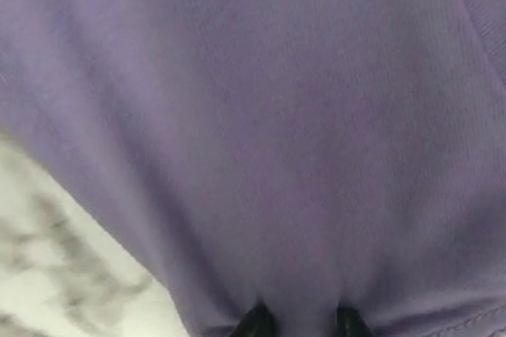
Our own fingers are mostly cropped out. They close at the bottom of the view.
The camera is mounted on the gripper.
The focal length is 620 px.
Euclidean distance, fingertips → the cloth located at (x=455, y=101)?
Answer:
2.5 in
